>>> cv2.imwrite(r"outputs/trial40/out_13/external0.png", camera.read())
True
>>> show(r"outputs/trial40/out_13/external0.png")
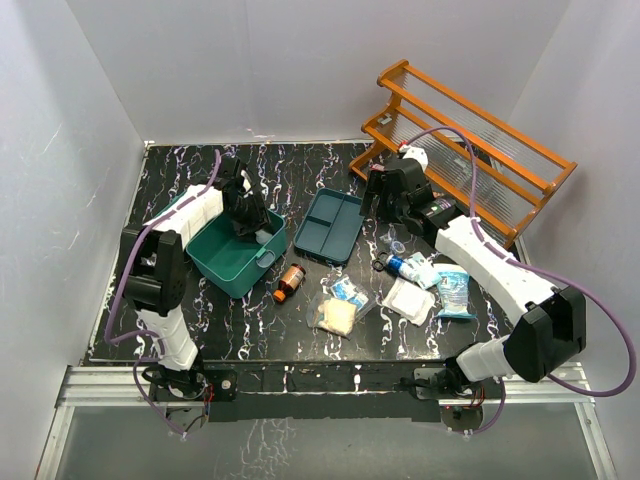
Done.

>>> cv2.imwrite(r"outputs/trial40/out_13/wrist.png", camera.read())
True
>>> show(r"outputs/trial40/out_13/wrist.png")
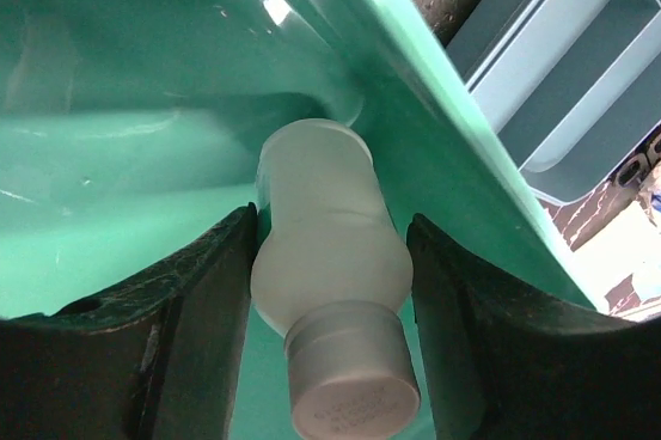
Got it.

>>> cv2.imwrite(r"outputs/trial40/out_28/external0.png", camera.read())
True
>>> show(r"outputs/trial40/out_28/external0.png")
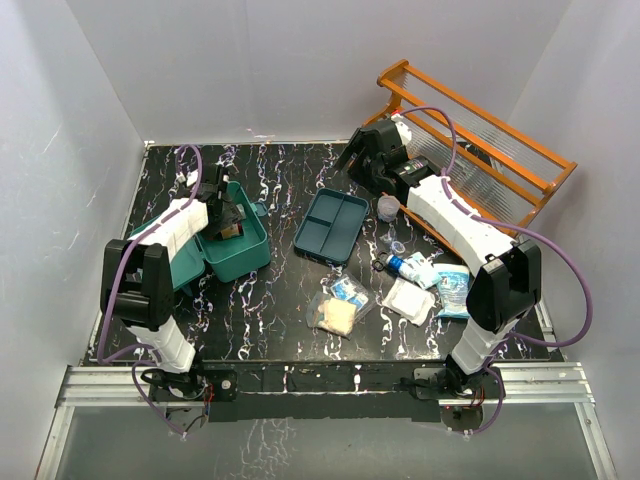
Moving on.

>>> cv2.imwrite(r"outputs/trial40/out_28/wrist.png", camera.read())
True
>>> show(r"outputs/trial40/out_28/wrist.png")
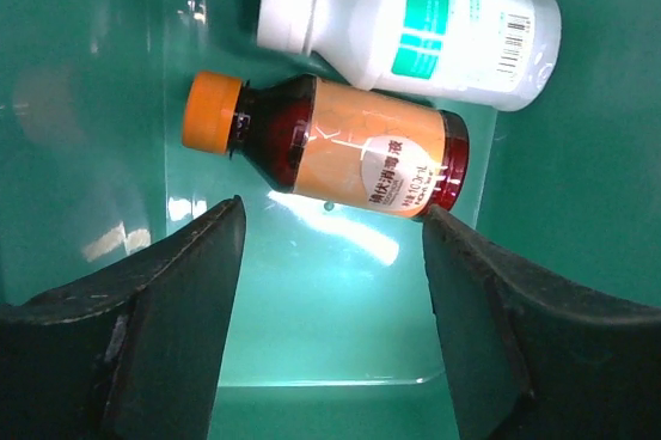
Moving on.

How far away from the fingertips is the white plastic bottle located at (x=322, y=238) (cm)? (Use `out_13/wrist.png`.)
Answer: about 3.7 cm
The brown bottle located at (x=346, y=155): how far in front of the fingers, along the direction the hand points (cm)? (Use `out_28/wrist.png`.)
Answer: about 2.7 cm
